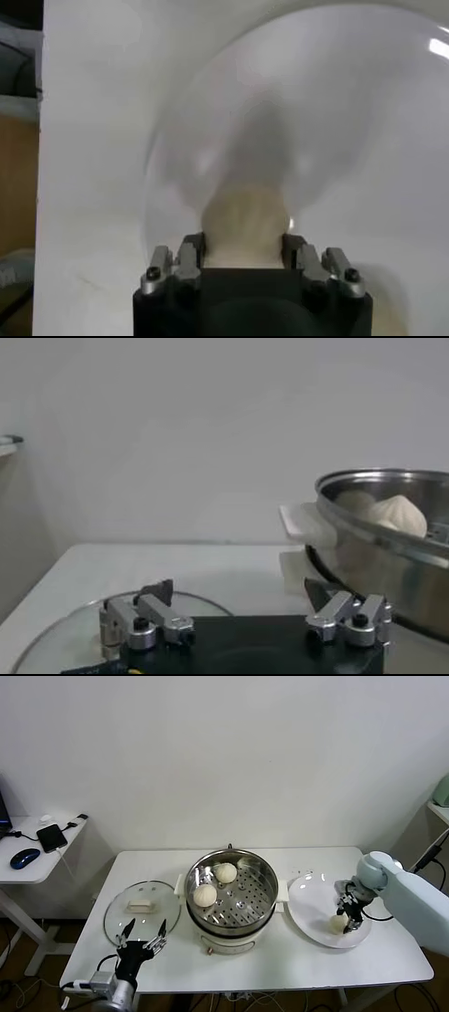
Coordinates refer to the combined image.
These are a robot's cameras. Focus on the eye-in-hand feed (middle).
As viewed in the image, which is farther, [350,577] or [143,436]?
[143,436]

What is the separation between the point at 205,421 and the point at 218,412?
30mm

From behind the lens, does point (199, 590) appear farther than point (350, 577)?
Yes

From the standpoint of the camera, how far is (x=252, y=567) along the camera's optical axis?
0.630 m

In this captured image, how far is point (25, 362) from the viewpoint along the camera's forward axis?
1.934ft

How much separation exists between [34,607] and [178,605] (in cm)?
21.6

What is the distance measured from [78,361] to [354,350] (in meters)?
0.507

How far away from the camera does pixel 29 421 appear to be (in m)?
0.622

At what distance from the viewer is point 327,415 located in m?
0.649

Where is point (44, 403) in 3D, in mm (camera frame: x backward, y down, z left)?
(-614, -192, 337)

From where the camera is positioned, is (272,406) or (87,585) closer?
(87,585)

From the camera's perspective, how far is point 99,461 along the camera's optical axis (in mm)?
655

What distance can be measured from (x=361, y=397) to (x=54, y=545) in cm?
70.1

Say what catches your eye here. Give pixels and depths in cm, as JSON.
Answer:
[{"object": "steamer", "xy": [441, 561], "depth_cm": 22.5}, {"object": "baozi", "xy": [399, 514], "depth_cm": 39.6}]

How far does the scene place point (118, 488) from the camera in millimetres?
674

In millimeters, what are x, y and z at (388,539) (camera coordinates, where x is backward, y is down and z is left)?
(-247, 26, -123)

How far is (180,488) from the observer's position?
682 millimetres

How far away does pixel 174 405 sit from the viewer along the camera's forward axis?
0.628 metres
